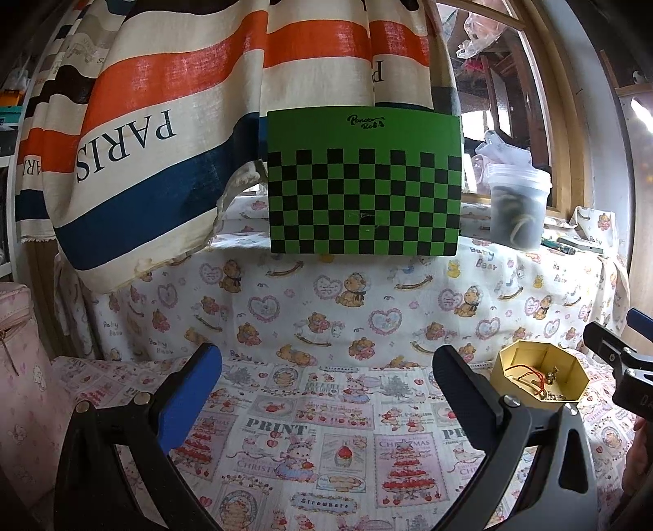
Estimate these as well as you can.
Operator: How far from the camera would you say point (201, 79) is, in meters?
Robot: The camera is 0.195 meters from point (201, 79).
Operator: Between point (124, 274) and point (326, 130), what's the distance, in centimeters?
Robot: Estimated: 26.4 centimeters.
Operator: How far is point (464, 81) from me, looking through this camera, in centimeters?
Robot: 100.4 centimeters.
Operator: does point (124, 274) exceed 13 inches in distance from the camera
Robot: nope
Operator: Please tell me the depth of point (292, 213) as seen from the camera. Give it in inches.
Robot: 8.3 inches, roughly.
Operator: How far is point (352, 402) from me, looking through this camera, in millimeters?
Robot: 221 millimeters, roughly.
